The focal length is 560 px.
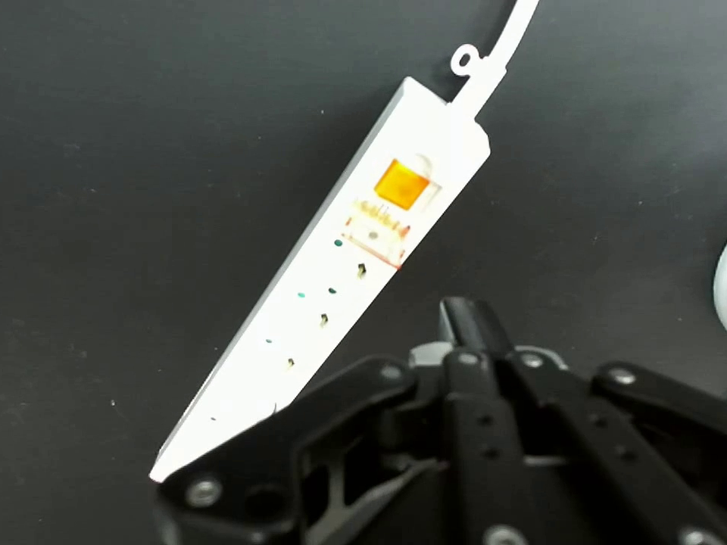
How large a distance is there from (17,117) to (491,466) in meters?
0.324

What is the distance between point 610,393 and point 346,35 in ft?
0.716

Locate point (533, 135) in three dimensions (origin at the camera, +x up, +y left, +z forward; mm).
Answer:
(72, -89, 291)

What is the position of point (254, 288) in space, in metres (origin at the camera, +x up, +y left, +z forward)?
(-0.010, 0.069, 0.353)

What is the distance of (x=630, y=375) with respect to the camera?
11.9 centimetres

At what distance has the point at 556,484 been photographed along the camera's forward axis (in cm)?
9.0

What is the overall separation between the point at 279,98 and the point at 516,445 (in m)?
0.242

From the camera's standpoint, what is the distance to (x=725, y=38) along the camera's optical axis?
0.260m

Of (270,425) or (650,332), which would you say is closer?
(270,425)

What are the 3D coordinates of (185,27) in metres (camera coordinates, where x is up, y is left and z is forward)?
(0.121, 0.088, 0.275)

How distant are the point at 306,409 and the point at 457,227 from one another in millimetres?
231

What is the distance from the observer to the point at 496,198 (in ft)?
1.018

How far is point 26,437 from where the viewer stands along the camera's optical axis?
44.2 cm

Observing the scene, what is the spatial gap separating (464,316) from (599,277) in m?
0.211

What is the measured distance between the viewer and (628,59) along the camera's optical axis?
26.8cm

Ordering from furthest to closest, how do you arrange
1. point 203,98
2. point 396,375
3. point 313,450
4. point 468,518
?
point 203,98, point 396,375, point 313,450, point 468,518

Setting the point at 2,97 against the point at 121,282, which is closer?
the point at 2,97

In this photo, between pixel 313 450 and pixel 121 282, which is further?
pixel 121 282

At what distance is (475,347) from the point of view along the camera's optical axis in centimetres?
13.5

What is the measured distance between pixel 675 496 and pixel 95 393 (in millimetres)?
417

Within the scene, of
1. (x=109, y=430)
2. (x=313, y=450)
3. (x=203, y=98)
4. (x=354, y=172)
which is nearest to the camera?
(x=313, y=450)

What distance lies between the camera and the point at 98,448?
17.45 inches

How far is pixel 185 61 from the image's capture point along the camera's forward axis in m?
0.283
